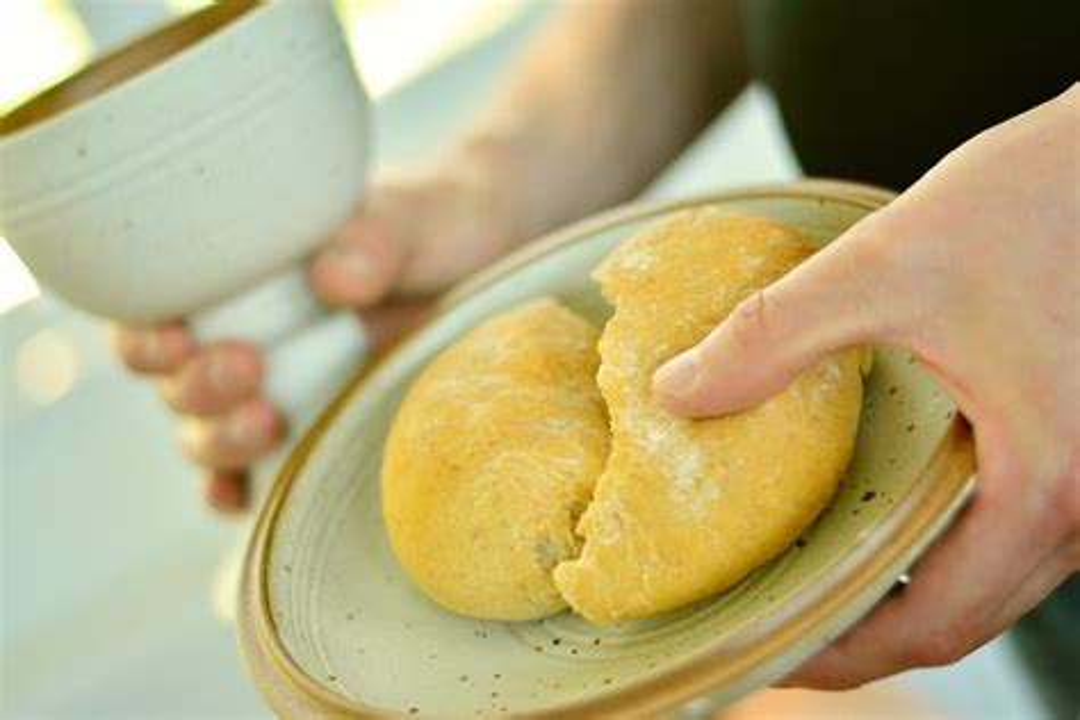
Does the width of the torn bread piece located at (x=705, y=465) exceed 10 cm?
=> No.
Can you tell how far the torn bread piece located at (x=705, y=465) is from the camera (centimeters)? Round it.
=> Roughly 46 cm.
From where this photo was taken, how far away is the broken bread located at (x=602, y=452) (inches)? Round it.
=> Roughly 20 in.
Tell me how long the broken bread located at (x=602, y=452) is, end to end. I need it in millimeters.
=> Roughly 133 mm.
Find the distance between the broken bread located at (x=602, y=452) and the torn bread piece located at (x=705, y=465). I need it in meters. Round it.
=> Roughly 0.04 m.
